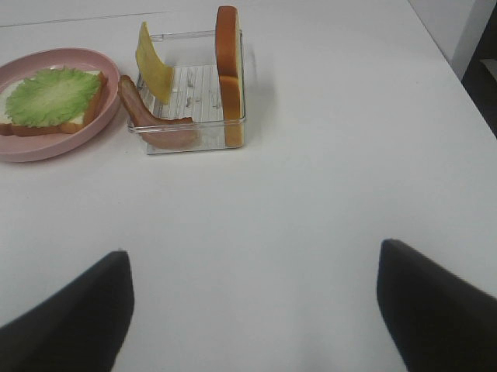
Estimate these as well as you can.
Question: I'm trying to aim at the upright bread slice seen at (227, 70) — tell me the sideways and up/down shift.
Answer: left: 1.4 cm, up: 2.8 cm

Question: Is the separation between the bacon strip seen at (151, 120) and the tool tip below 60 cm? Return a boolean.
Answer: true

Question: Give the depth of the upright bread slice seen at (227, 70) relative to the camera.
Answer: about 38.7 cm

